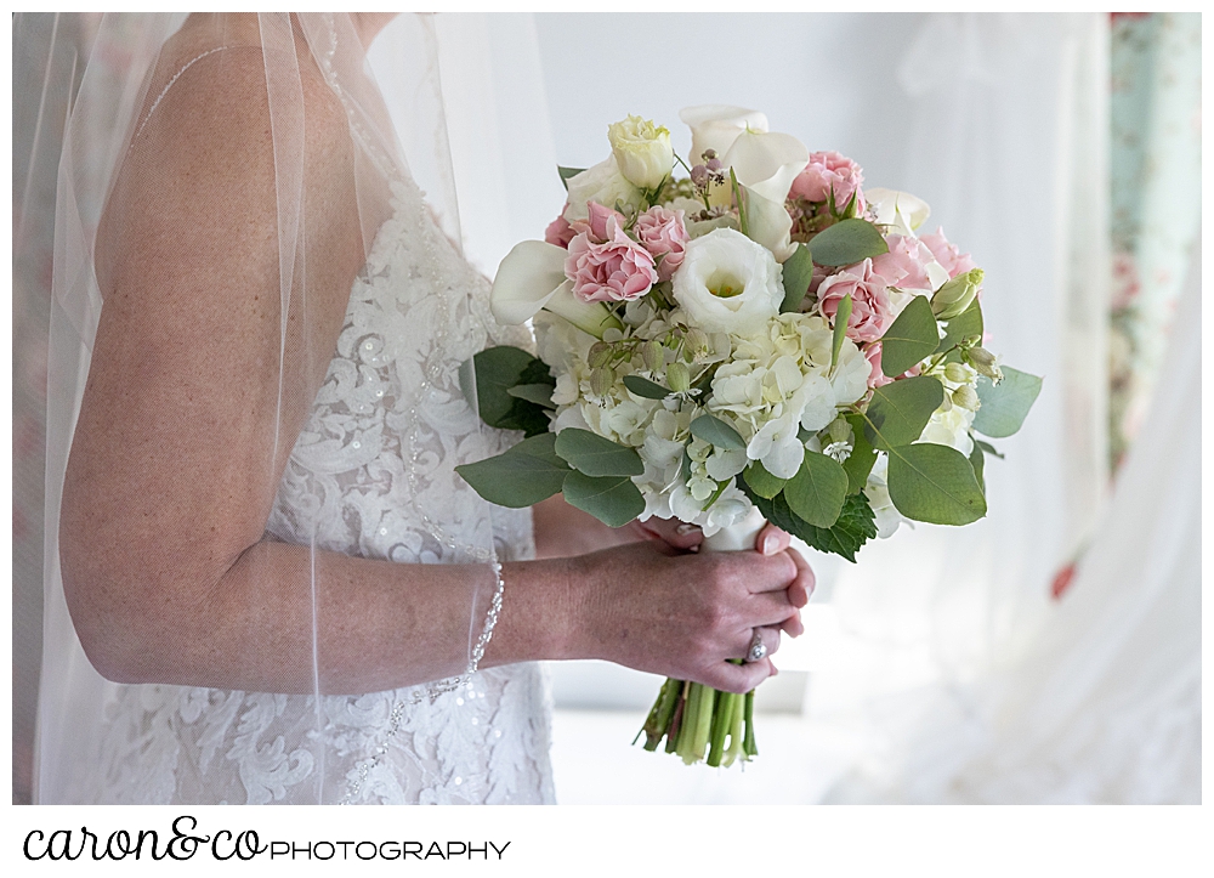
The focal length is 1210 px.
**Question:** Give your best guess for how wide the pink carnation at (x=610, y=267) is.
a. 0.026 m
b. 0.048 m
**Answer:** b

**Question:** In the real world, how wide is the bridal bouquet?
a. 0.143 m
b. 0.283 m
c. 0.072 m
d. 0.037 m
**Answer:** b

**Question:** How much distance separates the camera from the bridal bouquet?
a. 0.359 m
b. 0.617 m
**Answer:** b

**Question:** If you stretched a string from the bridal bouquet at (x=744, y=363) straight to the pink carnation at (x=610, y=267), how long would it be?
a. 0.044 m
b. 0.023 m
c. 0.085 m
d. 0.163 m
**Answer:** c

